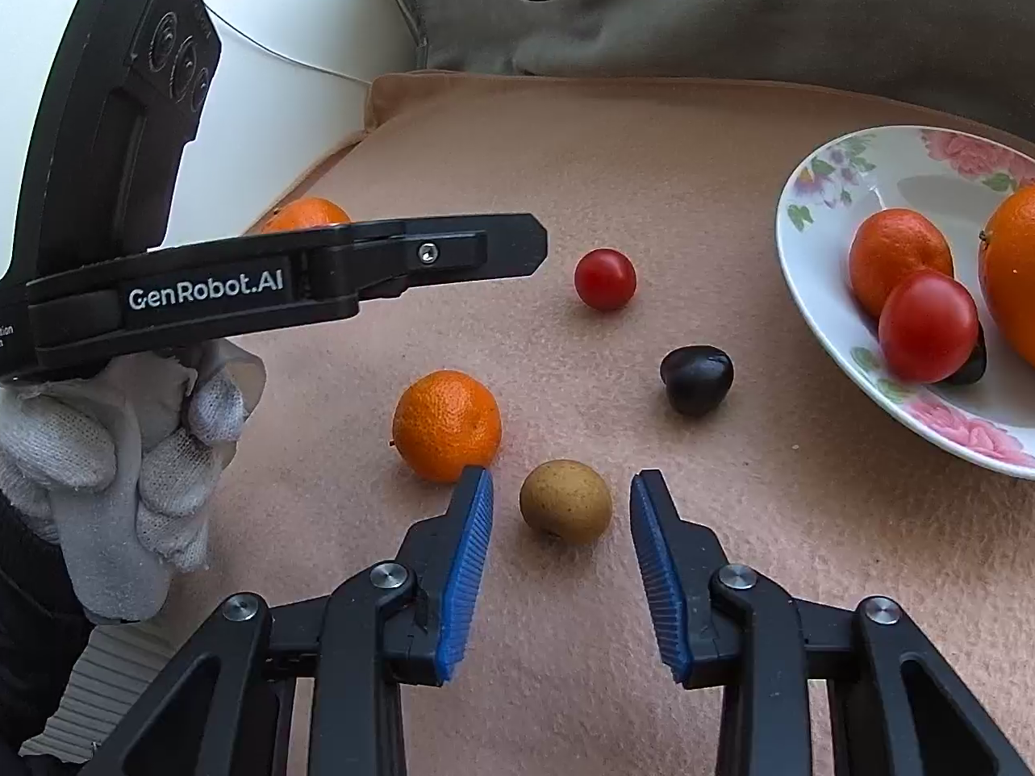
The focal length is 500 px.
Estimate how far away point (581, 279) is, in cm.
19.4
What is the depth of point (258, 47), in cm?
32.4
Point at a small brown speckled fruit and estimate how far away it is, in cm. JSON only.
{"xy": [563, 496], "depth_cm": 13.0}
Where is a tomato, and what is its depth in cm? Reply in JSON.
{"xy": [931, 314], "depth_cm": 10.7}
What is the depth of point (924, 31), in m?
0.165
